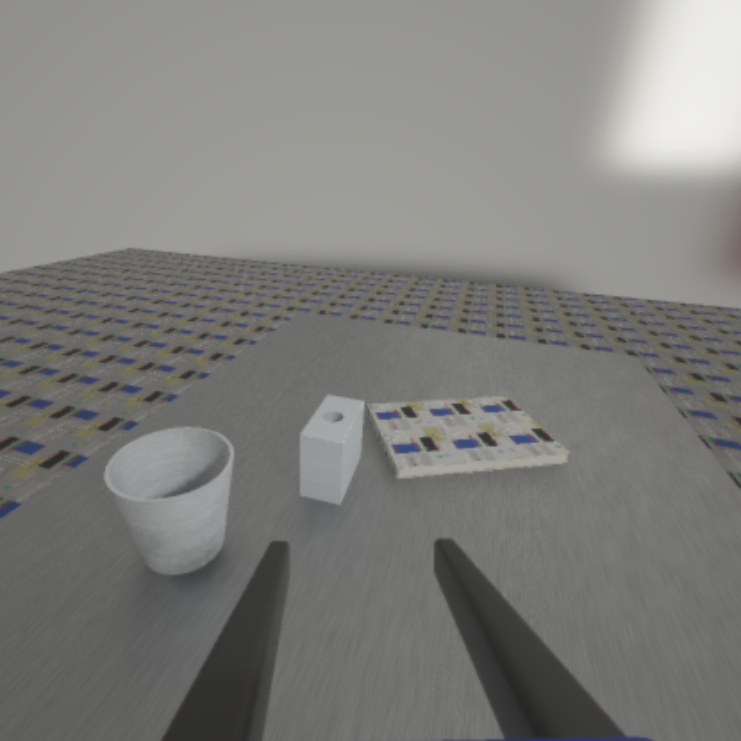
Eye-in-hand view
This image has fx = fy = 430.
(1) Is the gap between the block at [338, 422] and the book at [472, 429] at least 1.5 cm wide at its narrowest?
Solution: yep
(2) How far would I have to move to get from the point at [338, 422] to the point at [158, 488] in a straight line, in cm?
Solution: 16.5
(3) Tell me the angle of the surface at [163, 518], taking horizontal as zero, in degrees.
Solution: 81
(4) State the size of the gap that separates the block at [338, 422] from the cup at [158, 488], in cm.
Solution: 6.5
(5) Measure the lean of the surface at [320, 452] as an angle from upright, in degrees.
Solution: 0
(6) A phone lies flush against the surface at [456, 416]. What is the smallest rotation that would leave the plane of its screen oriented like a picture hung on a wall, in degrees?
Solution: 90
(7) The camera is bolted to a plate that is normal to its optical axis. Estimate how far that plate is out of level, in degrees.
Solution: 65
